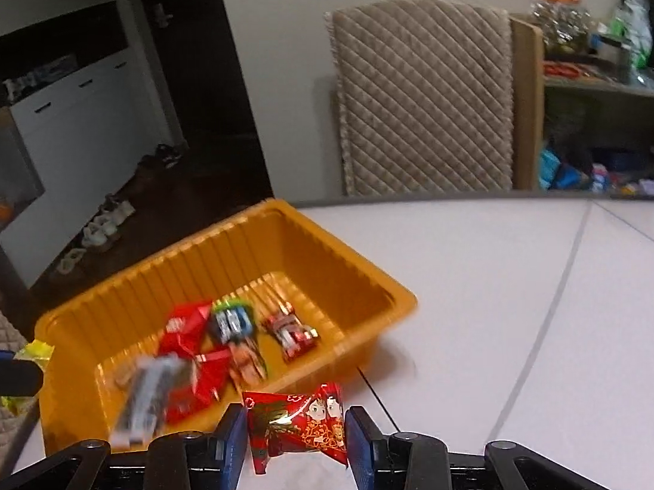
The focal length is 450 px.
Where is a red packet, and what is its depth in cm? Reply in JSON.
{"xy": [185, 325], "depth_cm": 38.1}
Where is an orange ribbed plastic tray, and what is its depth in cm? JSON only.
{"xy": [265, 256], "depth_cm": 44.7}
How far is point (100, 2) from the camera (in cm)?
210.1
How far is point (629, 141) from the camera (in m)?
1.012
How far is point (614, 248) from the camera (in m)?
0.390
